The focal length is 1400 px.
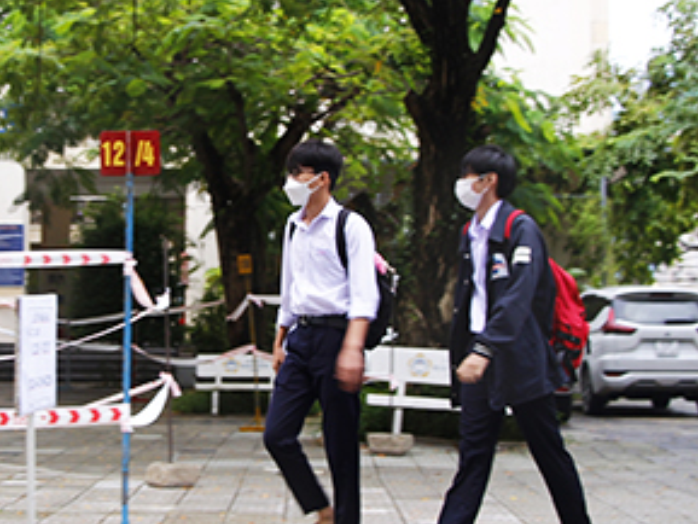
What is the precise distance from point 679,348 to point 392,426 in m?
6.42

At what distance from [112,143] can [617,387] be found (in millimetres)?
12415

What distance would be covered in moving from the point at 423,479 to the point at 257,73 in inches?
261

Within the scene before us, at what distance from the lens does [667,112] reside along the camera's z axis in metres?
28.4

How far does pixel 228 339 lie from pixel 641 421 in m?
6.35

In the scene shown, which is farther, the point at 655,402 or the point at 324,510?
the point at 655,402

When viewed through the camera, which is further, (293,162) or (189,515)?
(189,515)

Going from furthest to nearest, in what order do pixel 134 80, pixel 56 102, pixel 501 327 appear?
pixel 56 102, pixel 134 80, pixel 501 327

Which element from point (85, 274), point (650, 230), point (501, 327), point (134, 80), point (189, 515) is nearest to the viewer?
point (501, 327)

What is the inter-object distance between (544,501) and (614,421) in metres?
9.47

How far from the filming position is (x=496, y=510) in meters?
9.16

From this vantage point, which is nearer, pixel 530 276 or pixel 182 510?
pixel 530 276

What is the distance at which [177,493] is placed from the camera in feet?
31.7

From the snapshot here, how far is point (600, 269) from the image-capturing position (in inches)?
1266

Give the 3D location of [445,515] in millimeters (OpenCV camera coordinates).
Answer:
(448, 1177, 6497)

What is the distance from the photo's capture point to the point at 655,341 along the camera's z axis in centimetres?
1905

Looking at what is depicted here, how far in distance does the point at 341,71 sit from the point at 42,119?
4.57 metres

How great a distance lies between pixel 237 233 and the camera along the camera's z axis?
20.1 meters

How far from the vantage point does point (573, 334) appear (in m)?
6.98

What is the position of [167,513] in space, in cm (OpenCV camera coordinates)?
(-113, 156, 869)

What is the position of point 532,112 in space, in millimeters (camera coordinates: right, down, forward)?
(2440, -1991, 18693)

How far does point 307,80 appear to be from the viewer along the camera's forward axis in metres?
16.5

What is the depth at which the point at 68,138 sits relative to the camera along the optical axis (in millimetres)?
19424
